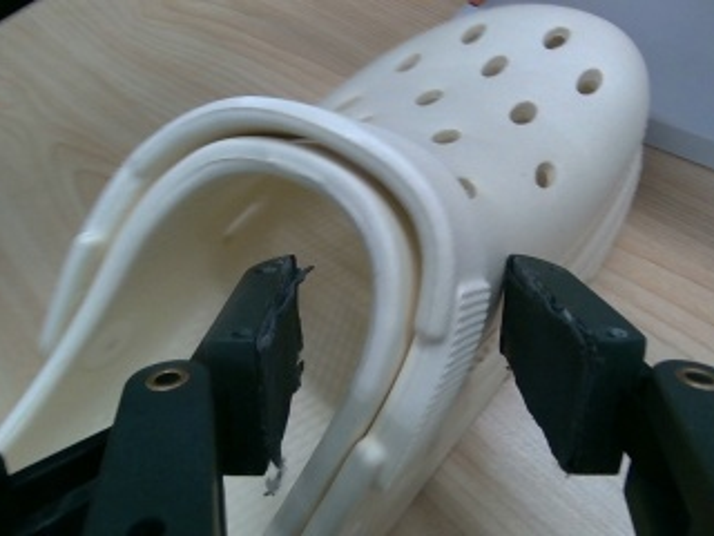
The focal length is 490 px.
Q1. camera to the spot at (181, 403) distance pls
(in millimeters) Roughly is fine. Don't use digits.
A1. Sixty-three millimetres

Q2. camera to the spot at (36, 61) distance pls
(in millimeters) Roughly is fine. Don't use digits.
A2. Two hundred ninety-four millimetres

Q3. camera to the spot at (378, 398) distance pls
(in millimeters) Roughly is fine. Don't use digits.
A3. Seventy-nine millimetres

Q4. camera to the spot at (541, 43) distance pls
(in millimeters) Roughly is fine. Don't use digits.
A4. One hundred thirty-seven millimetres

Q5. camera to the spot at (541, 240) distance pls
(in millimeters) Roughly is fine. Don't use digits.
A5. One hundred three millimetres

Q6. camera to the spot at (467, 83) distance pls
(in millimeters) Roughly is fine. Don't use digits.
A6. One hundred thirty-five millimetres

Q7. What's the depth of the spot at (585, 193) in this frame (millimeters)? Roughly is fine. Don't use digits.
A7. One hundred twenty-three millimetres

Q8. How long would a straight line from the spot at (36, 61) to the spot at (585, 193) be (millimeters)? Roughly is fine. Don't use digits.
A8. Three hundred twenty-two millimetres

